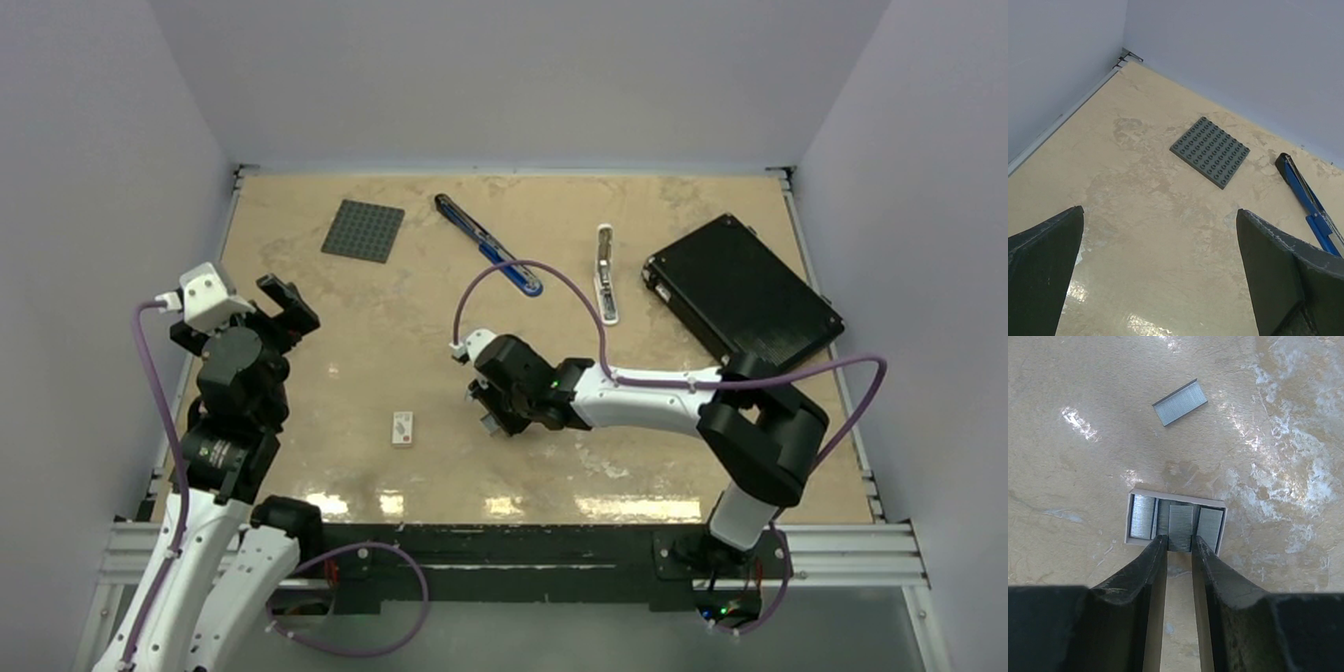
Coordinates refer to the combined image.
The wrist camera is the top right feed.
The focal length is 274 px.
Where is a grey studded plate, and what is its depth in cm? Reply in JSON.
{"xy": [1210, 150], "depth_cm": 54.7}
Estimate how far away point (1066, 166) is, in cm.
44.5
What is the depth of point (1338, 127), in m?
0.610
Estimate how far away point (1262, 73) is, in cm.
59.1
